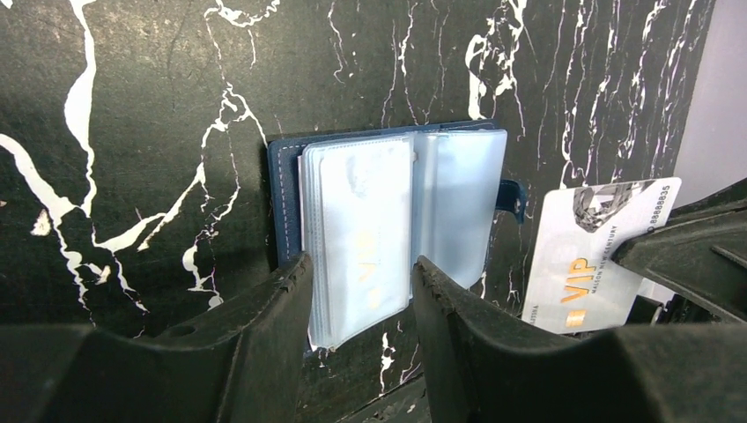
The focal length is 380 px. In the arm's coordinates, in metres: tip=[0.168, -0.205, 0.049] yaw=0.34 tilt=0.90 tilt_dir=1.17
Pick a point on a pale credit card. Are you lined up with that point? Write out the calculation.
Pale credit card: pixel (582, 290)
Where the gripper would land if lowered vertically: (328, 246)
Error right in the picture: about 0.089 m
Error up in the picture: about -0.022 m
Picture right, in the arm's axes = (cos(yaw), sin(yaw)) = (cos(0.34), sin(0.34)) = (0.943, 0.333)
Picture up, in the arm's axes = (-sin(yaw), cos(yaw)) = (-0.333, 0.943)
Move = error right * picture right + error up * picture up = 0.089 * (0.943, 0.333) + (-0.022) * (-0.333, 0.943) = (0.091, 0.009) m
Target = tip + move = (0.168, -0.205) + (0.091, 0.009) = (0.259, -0.196) m
Length of the move = sqrt(0.091^2 + 0.009^2) = 0.091 m
Lined up (within 0.02 m)? 0.091 >= 0.02, so no
